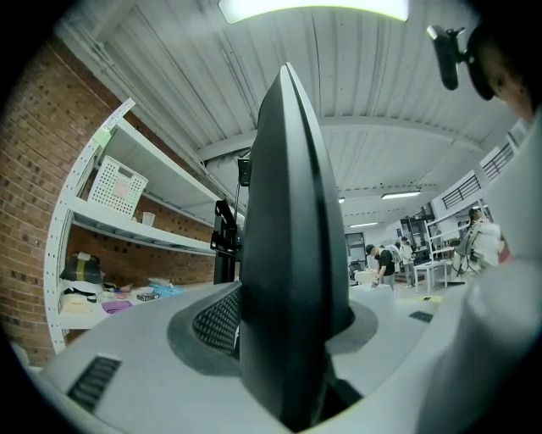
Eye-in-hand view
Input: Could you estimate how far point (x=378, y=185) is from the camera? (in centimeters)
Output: 254.9
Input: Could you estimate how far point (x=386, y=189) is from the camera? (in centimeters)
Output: 259.0
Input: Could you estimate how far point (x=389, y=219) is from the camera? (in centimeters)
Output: 489.4
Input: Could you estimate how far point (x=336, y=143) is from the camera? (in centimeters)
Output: 164.7
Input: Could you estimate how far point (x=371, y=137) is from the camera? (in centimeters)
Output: 143.6
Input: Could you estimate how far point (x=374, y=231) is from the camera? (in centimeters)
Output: 539.5
